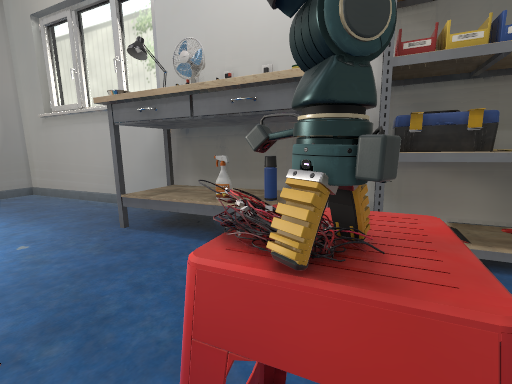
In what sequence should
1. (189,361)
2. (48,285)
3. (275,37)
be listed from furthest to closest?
(275,37) > (48,285) > (189,361)

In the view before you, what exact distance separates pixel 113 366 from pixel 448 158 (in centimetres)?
142.8

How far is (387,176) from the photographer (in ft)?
0.658

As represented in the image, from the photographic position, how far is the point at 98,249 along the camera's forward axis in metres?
1.471

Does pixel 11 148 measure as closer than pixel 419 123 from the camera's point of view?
No

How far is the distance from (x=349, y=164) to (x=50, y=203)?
3464 millimetres

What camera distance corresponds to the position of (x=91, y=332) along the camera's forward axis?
0.800 meters

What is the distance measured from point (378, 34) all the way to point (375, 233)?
21.5 cm

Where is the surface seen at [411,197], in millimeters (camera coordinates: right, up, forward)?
(973, -34, 1615)

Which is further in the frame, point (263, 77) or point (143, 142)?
point (143, 142)

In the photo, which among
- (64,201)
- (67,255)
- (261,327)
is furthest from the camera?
(64,201)

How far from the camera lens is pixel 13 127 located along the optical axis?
317.0cm

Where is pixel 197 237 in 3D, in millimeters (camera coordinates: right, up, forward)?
(-373, -290, 1644)

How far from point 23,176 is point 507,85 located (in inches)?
185.50

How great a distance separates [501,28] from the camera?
102.5 centimetres

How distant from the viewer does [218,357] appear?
0.247m

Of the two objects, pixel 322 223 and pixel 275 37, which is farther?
pixel 275 37

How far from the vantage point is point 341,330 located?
7.74 inches

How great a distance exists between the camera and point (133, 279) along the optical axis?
112.3 cm

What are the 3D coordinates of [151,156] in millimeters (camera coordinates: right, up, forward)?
(-992, 337, 2450)

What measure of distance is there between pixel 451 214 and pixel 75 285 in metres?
1.997

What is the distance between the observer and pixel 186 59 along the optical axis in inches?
67.80

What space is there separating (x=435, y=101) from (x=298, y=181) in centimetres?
169.1
